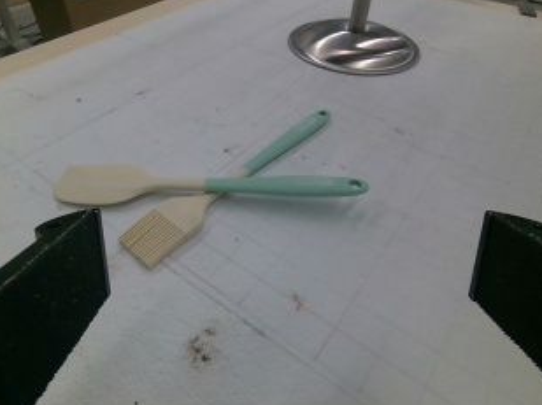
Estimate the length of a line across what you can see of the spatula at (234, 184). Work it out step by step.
Physical span: about 21.1 cm
Edges: (57, 184), (367, 184)
Span in pixels = 367 - 57 = 310 px
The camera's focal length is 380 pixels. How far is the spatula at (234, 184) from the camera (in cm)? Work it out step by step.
Depth = focal length * physical span / span in pixels = 380 * 21.1 / 310 = 25.9 cm
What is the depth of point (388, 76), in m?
0.39
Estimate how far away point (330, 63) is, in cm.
39.7
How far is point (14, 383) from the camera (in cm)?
6.2
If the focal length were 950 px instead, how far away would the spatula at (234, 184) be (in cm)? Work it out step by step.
Depth = focal length * physical span / span in pixels = 950 * 21.1 / 310 = 64.7 cm
